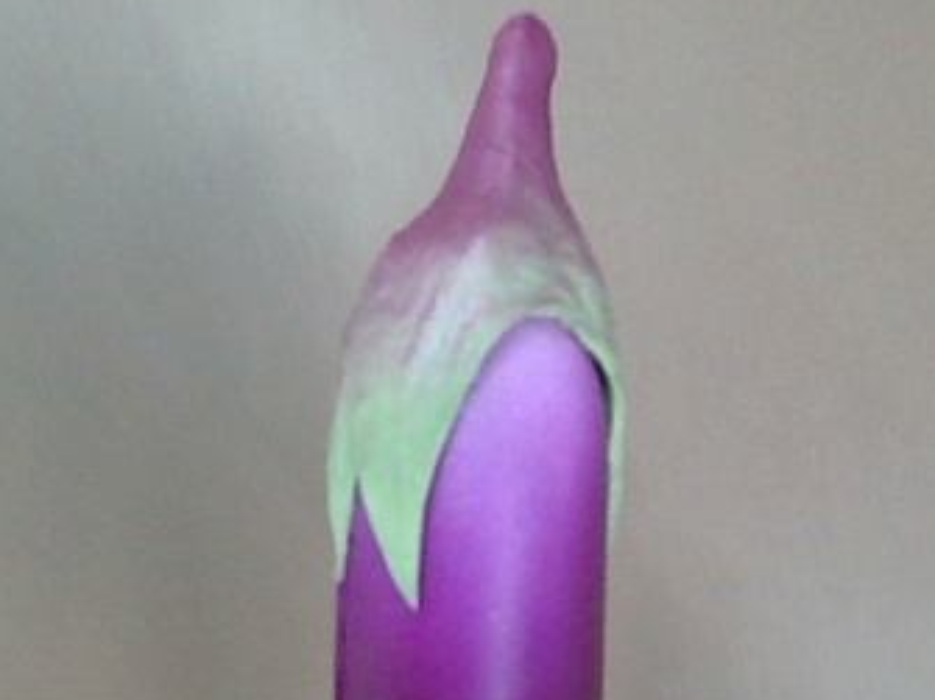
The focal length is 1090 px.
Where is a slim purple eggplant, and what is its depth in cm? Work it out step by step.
Pixel: (478, 425)
Edge pixels: (337, 572), (602, 581)
Size in the image = √((602 - 337)² + (581 - 572)²) = 265 px
Physical size ≈ 3.4 cm
Depth = focal length · physical size / size in the image = 1090 · 3.4 / 265 = 14.0 cm
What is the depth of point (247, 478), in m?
0.30
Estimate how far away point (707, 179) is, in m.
0.30
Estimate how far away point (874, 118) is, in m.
0.30
